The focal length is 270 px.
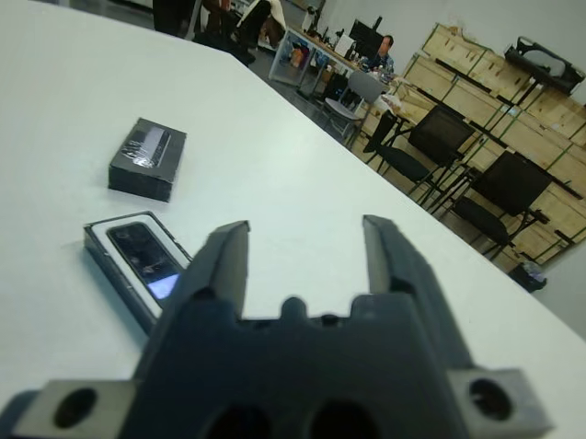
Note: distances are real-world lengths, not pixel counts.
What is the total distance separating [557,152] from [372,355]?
2.85 m

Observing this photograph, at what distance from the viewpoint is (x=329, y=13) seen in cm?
417.8

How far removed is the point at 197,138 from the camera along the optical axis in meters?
0.41

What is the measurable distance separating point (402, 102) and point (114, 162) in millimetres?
3202

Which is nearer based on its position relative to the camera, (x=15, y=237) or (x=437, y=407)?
(x=437, y=407)

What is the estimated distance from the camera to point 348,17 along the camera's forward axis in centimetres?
398.2

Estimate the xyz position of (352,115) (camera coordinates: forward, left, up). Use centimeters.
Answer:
(259.5, -56.0, 96.9)

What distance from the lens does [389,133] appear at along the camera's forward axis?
8.314 feet

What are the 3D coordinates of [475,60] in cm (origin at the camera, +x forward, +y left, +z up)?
(239.5, -159.6, 139.5)

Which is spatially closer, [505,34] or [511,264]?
[511,264]

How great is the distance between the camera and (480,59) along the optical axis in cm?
236.7

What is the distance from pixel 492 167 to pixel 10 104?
2.65m

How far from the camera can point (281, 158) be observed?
478 millimetres

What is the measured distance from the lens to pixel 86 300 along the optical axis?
0.18 metres

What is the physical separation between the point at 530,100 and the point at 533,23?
98.8 centimetres

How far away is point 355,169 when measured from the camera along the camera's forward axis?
23.96 inches

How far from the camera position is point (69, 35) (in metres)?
0.49

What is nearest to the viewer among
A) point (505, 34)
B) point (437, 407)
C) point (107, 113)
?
point (437, 407)

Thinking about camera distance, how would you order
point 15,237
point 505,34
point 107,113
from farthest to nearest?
point 505,34
point 107,113
point 15,237

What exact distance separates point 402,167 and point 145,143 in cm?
221.1

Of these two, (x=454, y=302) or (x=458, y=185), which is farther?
(x=458, y=185)

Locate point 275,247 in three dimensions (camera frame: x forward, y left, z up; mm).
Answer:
(298, 19, -30)

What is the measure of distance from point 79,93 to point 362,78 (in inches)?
110.46
